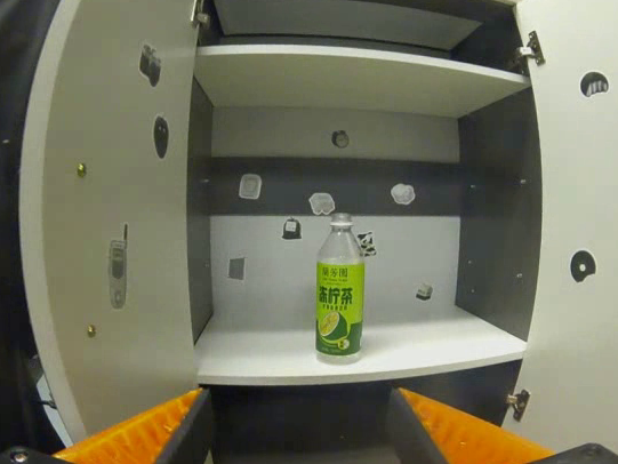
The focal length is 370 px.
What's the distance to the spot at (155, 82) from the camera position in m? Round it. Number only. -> 0.26
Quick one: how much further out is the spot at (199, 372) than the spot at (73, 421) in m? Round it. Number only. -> 0.27
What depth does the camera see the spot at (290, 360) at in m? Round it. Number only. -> 0.46
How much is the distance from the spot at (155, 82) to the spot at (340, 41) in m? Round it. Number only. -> 0.52
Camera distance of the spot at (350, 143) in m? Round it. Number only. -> 0.65
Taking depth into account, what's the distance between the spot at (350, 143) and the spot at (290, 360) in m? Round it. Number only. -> 0.44
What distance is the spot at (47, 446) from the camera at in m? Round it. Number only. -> 0.54
